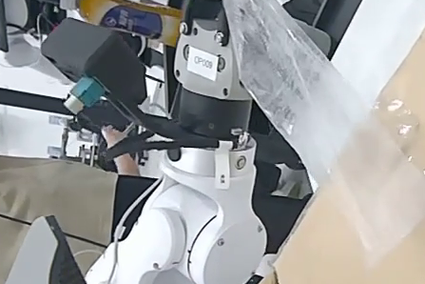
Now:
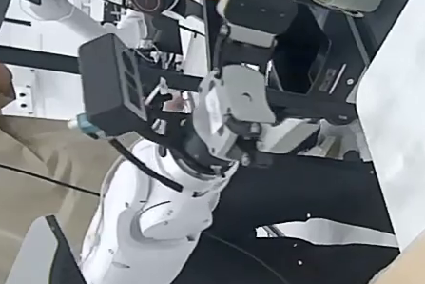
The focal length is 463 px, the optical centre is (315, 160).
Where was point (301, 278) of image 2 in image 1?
out of view
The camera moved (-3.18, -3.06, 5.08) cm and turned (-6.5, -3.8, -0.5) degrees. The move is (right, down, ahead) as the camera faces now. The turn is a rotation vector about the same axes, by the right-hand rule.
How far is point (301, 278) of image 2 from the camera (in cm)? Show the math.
Same point in image 1: out of view, so can't triangulate
Estimated depth ≈ 86.5 cm
